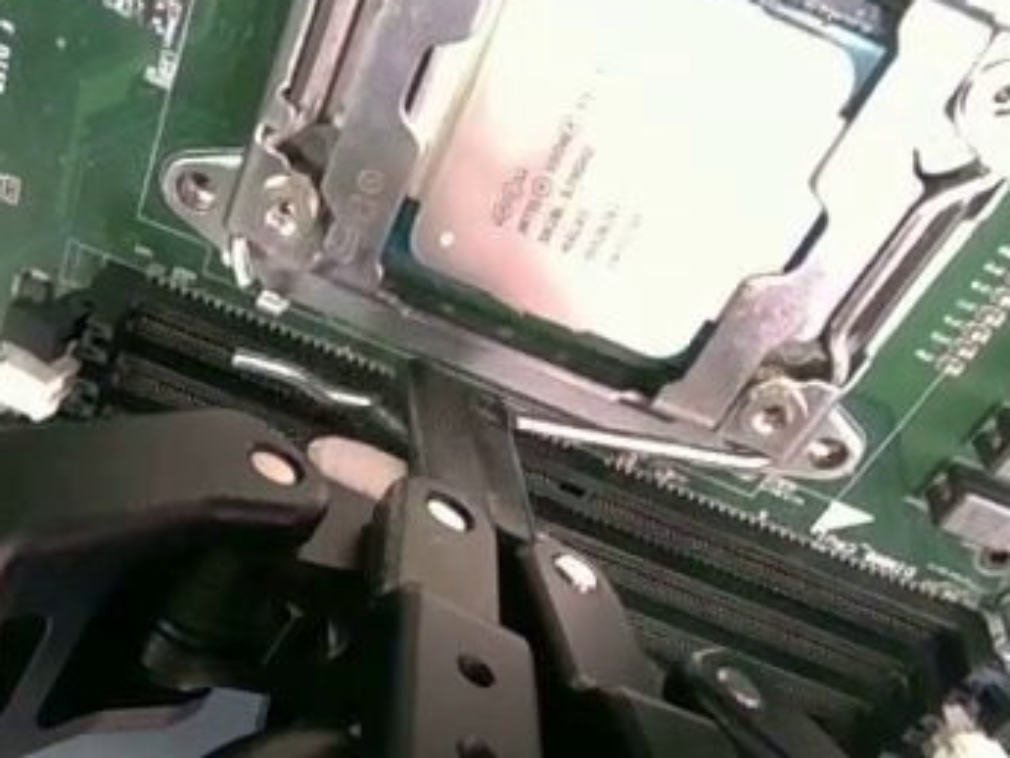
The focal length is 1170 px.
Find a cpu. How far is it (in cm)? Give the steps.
Location: (641, 148)
Opposite edges: (476, 82), (803, 235)
Span in pixels = √((803 - 476)² + (235 - 82)²) = 361 px
Real span ≈ 4.4 cm
Distance = focal length · real span / span in pixels = 1170 · 4.4 / 361 = 14.3 cm
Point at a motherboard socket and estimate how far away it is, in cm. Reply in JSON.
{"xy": [391, 1], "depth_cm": 13.1}
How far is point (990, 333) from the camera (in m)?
0.150
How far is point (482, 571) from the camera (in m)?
0.113
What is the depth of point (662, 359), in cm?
15.5
